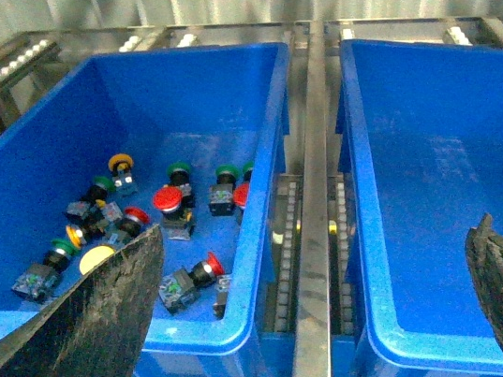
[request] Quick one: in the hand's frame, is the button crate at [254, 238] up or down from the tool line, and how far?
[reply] down 14.3 cm
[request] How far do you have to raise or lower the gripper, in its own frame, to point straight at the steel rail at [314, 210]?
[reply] down 25.2 cm
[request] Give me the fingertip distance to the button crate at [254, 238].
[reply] 21.6 cm
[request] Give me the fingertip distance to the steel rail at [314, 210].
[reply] 42.1 cm
